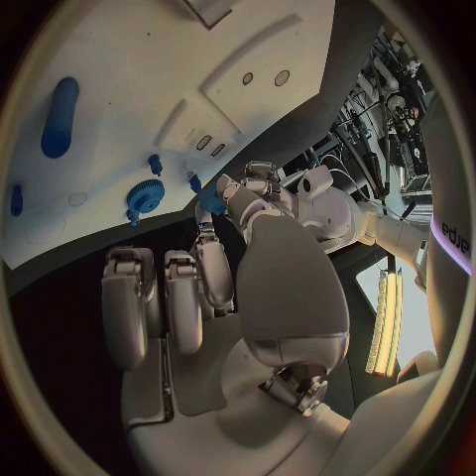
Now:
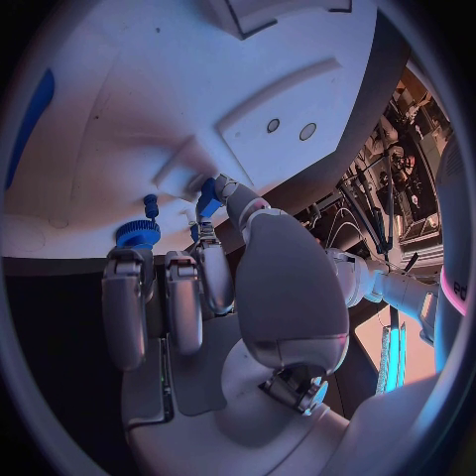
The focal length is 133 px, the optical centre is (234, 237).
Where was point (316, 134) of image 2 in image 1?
[291, 79]
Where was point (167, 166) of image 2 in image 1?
[165, 127]
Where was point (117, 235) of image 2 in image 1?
[128, 198]
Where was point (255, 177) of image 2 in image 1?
[240, 124]
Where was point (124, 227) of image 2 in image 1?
[134, 189]
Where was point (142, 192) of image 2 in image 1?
[147, 154]
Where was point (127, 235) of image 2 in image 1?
[137, 195]
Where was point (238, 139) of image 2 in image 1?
[219, 95]
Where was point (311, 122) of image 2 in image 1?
[284, 70]
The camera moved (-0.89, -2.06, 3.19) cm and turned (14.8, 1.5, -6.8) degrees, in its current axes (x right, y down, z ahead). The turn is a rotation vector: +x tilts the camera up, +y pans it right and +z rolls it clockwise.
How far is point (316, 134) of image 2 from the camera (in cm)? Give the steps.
In image 1: (291, 79)
Lens distortion: too large to triangulate
Depth by eye ≈ 12.3 cm
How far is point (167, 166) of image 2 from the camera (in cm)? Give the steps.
In image 1: (165, 127)
Lens distortion: too large to triangulate
Depth by eye ≈ 9.6 cm
